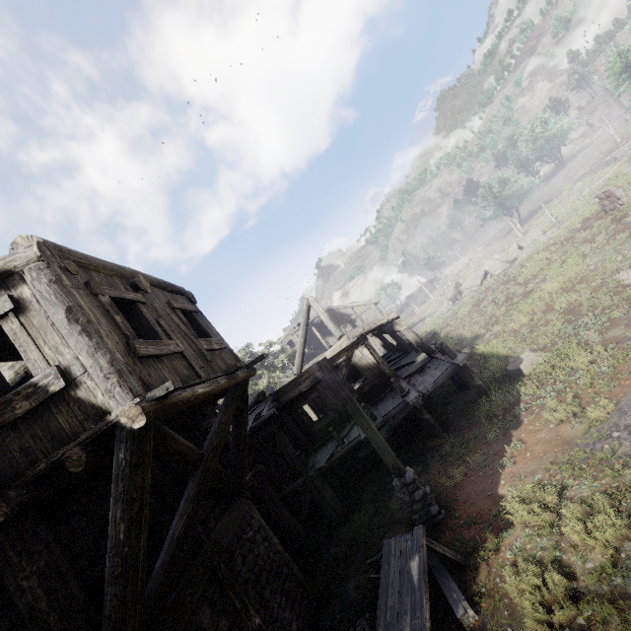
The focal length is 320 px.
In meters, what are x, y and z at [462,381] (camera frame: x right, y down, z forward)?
(6.39, 2.84, 13.67)

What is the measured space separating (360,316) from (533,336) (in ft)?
84.5

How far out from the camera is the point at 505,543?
18.9 ft

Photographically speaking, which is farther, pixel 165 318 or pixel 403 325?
pixel 403 325

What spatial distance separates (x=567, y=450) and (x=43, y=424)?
9.32m

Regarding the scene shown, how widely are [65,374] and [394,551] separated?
670 cm

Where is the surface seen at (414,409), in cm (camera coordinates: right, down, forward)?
(362, 344, 1152)

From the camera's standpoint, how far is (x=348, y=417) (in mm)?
13992

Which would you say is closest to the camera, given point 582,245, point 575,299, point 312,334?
point 575,299

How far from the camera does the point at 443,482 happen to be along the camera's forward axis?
873 centimetres

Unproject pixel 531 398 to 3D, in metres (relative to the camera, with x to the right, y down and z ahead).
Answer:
(6.34, 2.44, 9.25)

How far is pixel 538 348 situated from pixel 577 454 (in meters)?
6.55

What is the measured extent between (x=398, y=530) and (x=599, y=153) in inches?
2758

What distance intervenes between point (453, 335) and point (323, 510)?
13.6 meters

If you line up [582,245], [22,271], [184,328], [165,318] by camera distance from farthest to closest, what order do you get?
1. [582,245]
2. [184,328]
3. [165,318]
4. [22,271]

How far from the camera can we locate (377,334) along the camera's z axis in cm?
2094

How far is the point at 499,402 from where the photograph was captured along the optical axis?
10031mm

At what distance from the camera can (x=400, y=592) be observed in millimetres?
5641

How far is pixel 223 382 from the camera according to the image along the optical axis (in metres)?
6.61

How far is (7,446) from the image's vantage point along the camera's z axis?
416 centimetres

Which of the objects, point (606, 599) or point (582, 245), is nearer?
point (606, 599)

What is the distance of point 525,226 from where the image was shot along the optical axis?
47.3m

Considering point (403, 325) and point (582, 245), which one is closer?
point (403, 325)
